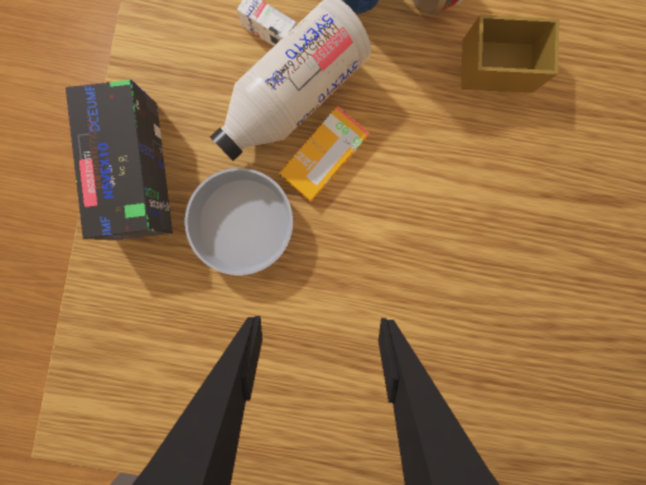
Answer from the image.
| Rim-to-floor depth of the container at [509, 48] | 4 cm |
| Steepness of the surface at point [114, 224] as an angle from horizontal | 0° |
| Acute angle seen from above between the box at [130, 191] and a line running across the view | 83° |
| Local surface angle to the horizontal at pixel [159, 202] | 90° |
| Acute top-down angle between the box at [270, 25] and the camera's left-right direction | 32° |
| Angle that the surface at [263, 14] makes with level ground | 1° |
